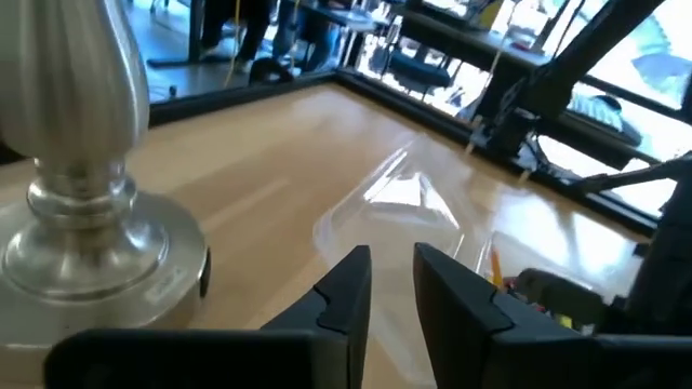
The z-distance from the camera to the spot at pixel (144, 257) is twenty centimetres.
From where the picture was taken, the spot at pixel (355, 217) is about thirty-eight centimetres away.
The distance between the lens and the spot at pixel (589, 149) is eighty-two centimetres.
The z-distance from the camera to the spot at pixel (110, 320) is eighteen centimetres.
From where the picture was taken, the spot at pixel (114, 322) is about eighteen centimetres away.
